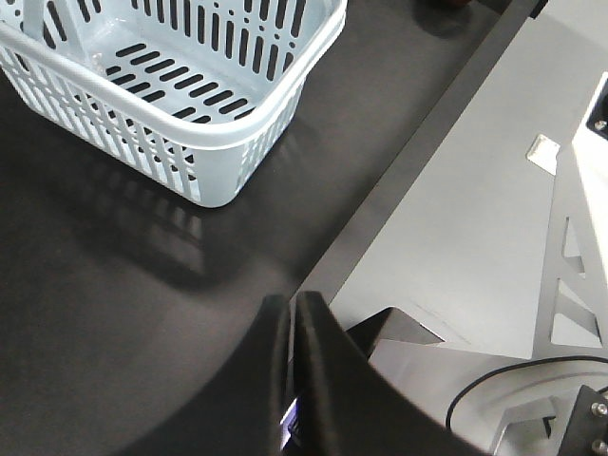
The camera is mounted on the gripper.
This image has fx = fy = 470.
### Which is the far one, the point at (172, 140) or the point at (364, 38)?
1. the point at (364, 38)
2. the point at (172, 140)
1

### Tell me how far into the scene the point at (439, 68) sits, measured from the camera.
1. 1189 mm
2. 541 mm
3. 246 mm
2

### Which object lies further away from the lens, the point at (179, 171) or the point at (249, 363)?
1. the point at (179, 171)
2. the point at (249, 363)
1

